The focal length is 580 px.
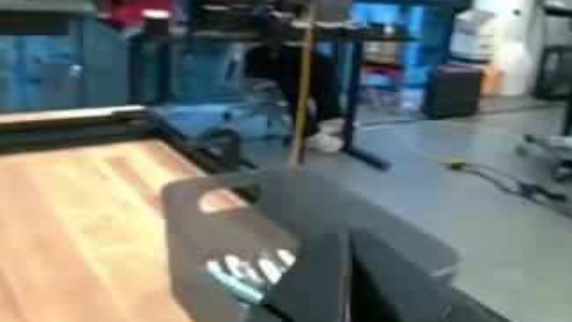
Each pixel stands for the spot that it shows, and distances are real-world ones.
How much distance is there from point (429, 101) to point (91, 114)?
13.036 feet

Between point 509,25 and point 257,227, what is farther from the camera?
point 509,25

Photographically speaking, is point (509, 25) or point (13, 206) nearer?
point (13, 206)

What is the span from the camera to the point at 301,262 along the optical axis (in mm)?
89

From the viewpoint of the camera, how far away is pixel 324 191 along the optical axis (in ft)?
1.612

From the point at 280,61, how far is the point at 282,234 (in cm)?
279.8

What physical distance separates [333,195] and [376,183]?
2.723m

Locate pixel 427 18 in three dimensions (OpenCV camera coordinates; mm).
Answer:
(1344, -1355, 5436)

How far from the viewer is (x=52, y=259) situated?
19.03 inches

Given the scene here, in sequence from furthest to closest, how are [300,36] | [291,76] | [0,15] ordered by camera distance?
1. [291,76]
2. [300,36]
3. [0,15]

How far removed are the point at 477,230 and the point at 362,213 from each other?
2411 mm

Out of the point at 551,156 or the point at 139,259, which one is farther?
the point at 551,156

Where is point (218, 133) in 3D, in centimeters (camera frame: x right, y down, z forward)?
(-8.8, -3.6, 75.5)

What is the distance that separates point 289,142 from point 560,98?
11.180 feet

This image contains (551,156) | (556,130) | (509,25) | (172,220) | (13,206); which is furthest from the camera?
(509,25)

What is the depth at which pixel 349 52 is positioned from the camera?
3.559m

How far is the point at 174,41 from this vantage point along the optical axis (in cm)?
245.0

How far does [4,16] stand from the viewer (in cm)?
102.0

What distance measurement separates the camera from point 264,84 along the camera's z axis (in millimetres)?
3700

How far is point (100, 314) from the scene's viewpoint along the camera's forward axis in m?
0.417

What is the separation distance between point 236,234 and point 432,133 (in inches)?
153.03

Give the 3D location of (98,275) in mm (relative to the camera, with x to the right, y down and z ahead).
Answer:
(-151, 92, 466)

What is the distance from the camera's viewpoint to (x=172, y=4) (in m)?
2.645
